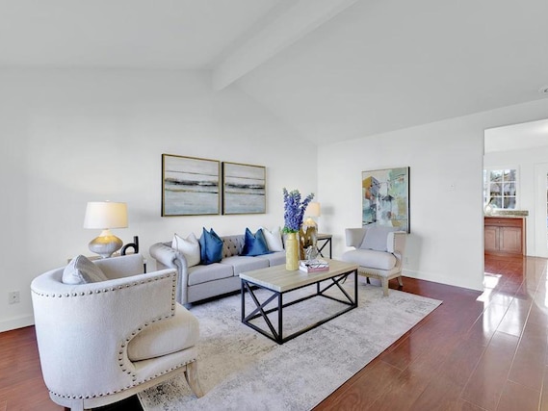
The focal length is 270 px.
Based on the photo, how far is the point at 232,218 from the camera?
446 cm

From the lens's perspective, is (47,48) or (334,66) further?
(334,66)

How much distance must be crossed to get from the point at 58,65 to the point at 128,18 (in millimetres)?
1133

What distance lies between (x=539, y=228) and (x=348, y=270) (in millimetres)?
5643

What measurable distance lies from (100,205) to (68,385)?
5.79 feet

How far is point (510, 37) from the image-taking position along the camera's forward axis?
2647 millimetres

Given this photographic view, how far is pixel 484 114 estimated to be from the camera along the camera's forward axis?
3747 millimetres

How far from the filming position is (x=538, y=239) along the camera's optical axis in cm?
580

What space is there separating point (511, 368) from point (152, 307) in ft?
8.34

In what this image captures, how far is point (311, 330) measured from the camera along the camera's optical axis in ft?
8.48

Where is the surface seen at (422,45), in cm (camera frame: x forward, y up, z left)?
(297, 175, -162)

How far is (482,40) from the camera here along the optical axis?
109 inches

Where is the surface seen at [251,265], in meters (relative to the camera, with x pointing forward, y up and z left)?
(3.61, -0.79, 0.29)

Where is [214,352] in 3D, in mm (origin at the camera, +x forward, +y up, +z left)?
(2235, -1205, 488)

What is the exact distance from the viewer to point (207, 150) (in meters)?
4.16

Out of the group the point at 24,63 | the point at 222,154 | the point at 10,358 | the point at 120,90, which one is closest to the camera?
the point at 10,358

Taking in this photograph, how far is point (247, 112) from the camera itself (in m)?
4.69

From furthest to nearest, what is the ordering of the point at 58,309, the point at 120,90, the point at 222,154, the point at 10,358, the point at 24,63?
the point at 222,154
the point at 120,90
the point at 24,63
the point at 10,358
the point at 58,309

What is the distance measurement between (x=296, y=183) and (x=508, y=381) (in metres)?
4.13

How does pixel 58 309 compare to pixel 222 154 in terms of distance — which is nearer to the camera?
pixel 58 309

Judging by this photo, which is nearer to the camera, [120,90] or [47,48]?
[47,48]

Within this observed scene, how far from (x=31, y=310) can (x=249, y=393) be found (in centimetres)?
256

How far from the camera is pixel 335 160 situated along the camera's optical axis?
5.61 meters
